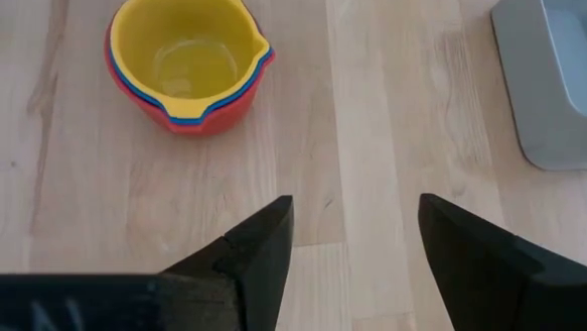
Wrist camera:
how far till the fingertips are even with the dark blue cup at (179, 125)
About 6.9 centimetres

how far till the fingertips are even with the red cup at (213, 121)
About 8.8 centimetres

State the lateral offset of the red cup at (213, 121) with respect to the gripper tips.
Left: 7.4 centimetres

